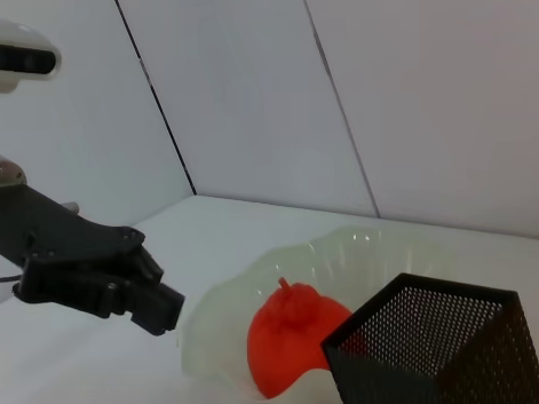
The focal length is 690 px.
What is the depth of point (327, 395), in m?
0.452
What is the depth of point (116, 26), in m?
1.035
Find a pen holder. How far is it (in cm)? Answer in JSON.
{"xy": [434, 349], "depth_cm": 38.7}
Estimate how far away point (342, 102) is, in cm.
72.7
